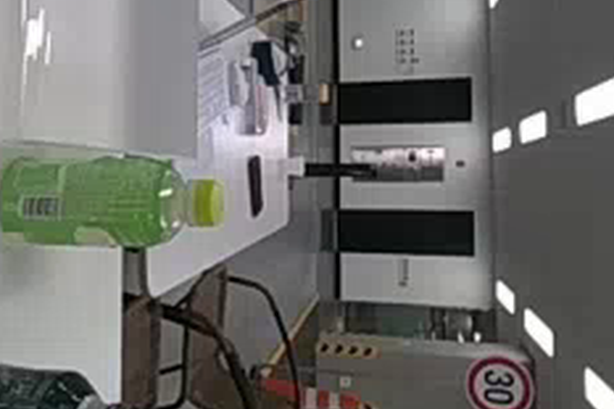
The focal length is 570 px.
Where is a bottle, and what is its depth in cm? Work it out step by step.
Location: (114, 201)
Opposite edges: (108, 159), (108, 244)
Size in the image = 244 - 159 = 85 px
Real size ≈ 5.5 cm
Distance = focal length * real size / size in the image = 570 * 5.5 / 85 = 36.9 cm
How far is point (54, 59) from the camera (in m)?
0.460
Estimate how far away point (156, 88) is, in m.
0.548
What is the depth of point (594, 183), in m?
4.504
